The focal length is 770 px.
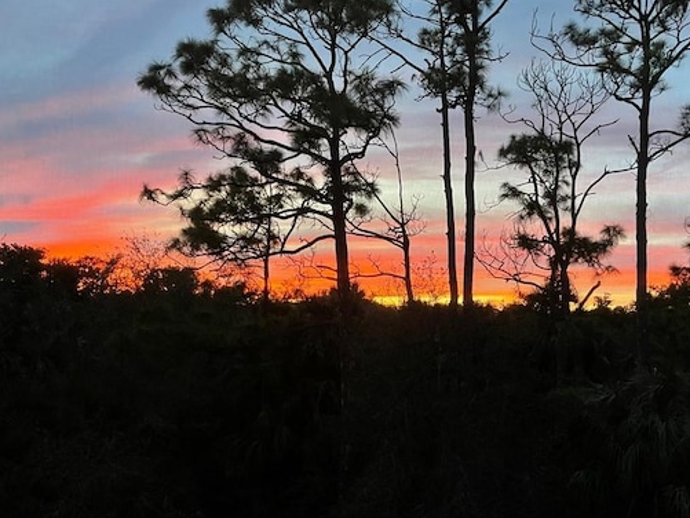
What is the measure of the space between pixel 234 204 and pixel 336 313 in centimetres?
569

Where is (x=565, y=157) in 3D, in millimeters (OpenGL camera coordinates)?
(8023, 3686, -27970)

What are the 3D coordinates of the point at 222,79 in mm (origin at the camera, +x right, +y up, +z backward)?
(-3892, 5711, -24767)

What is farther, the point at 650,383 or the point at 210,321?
the point at 210,321

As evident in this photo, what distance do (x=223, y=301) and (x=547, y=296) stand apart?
1013cm

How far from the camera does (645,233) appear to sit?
2280cm

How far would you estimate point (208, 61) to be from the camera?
82.1 feet

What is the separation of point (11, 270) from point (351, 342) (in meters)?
8.26

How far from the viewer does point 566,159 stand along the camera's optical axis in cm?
2797

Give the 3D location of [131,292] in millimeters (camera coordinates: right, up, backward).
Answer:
(-8349, -1321, -30620)

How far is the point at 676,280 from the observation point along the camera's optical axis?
97.7ft

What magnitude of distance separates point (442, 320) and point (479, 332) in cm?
86

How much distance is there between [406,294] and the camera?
68.5 feet

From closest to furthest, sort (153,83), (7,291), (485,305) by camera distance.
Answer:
(7,291) → (485,305) → (153,83)

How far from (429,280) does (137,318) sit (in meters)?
8.52

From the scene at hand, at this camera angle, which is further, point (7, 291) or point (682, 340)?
point (682, 340)

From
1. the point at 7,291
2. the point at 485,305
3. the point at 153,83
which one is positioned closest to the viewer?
the point at 7,291

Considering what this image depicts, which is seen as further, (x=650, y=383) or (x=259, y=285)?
(x=259, y=285)

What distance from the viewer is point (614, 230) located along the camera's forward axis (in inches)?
1033

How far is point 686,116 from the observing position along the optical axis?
2462 centimetres

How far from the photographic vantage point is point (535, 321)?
1869 centimetres

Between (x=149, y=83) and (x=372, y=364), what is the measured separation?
1247 centimetres

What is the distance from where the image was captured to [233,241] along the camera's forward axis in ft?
81.0
